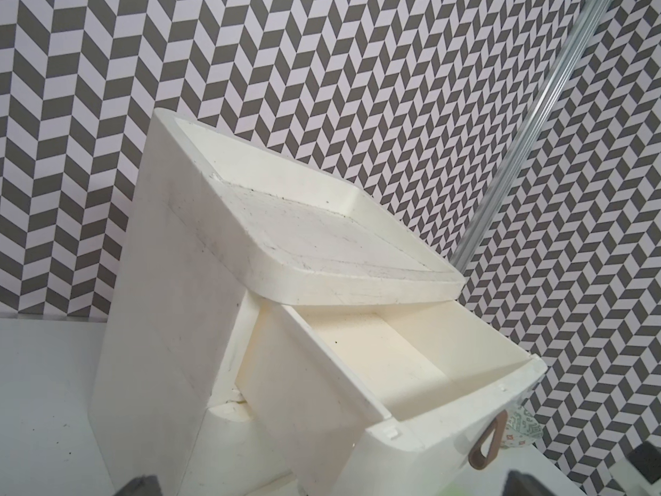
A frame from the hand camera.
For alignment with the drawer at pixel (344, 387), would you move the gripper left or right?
Right, as far as I can tell.
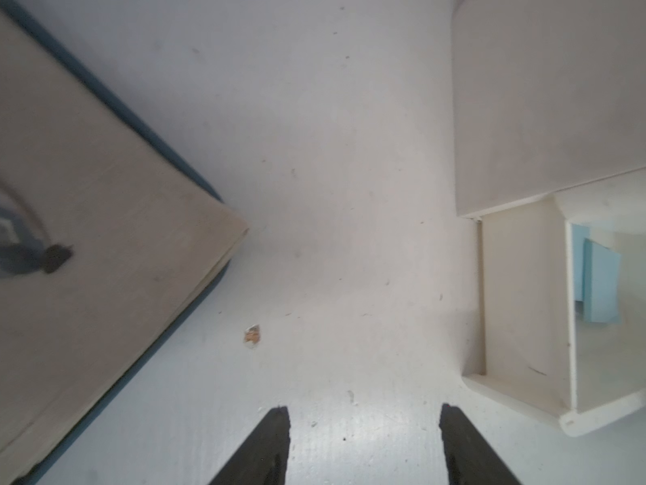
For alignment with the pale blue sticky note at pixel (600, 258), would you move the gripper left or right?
Right, as far as I can tell.
